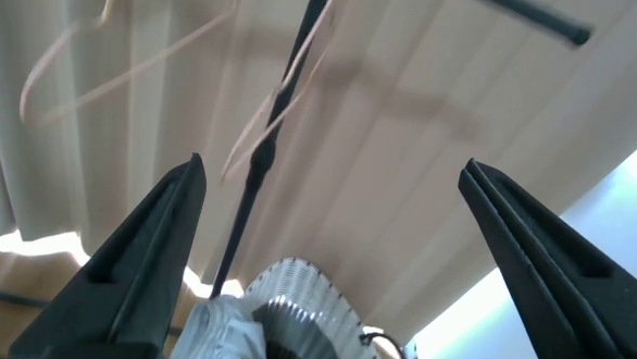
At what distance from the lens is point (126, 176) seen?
37.20 inches

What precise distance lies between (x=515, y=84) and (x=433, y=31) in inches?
8.21

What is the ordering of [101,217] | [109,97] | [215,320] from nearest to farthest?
[215,320]
[109,97]
[101,217]

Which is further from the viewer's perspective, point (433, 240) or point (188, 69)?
point (433, 240)

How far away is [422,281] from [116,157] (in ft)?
3.092

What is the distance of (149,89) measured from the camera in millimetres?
783

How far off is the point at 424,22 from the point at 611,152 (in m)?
0.490

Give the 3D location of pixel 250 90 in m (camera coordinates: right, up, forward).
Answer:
(-0.152, 0.197, 0.791)

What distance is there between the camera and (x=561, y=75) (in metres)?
0.721

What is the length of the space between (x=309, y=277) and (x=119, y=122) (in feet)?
1.927

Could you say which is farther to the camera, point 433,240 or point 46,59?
point 433,240

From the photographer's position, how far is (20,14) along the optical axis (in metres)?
0.651

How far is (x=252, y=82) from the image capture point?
77.9 centimetres

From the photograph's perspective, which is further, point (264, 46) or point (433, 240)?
point (433, 240)

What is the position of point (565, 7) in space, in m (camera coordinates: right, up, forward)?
(0.450, 0.314, 0.660)

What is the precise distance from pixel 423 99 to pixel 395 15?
0.186 metres

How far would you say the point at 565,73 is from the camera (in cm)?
71.8

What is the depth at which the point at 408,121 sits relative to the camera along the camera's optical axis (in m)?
0.817

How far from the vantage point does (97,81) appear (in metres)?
0.757

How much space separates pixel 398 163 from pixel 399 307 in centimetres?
56.2

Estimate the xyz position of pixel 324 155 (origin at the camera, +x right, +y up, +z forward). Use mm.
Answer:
(14, 61, 907)

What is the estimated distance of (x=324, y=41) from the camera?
717mm

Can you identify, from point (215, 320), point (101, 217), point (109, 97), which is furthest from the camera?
point (101, 217)
